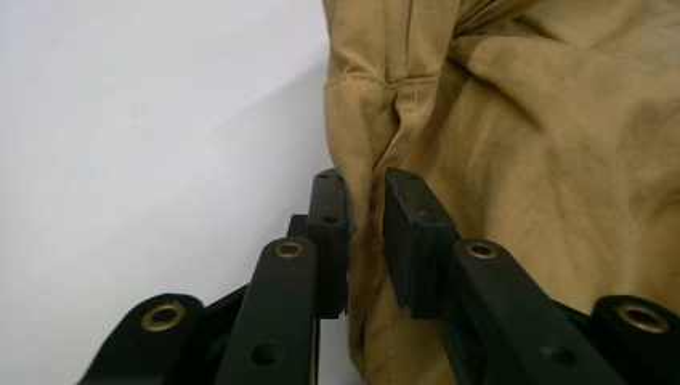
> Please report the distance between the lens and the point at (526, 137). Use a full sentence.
From the viewpoint of this photo, the point at (526, 137) is 12.6cm away.
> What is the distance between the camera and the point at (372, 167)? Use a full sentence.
The camera is separated from the point at (372, 167) by 12.3cm.
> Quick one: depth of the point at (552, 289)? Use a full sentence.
In this image, the depth of the point at (552, 289) is roughly 10.0cm.
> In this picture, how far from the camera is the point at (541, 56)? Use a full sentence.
As far as I can tell, the point at (541, 56) is 14.6cm from the camera.
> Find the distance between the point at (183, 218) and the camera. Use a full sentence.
Seen from the camera, the point at (183, 218) lies at a depth of 12.6cm.
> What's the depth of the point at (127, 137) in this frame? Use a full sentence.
The camera sees the point at (127, 137) at a depth of 14.4cm.
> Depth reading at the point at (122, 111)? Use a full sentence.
The point at (122, 111) sits 15.1cm from the camera.
